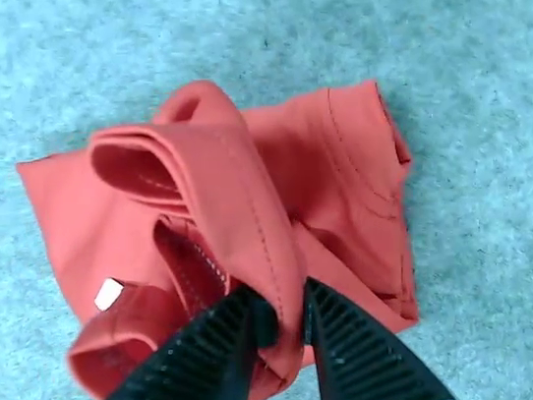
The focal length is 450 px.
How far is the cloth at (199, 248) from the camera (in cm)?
21.9
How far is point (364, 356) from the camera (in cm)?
9.4
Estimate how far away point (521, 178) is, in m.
0.229
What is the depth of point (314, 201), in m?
0.220
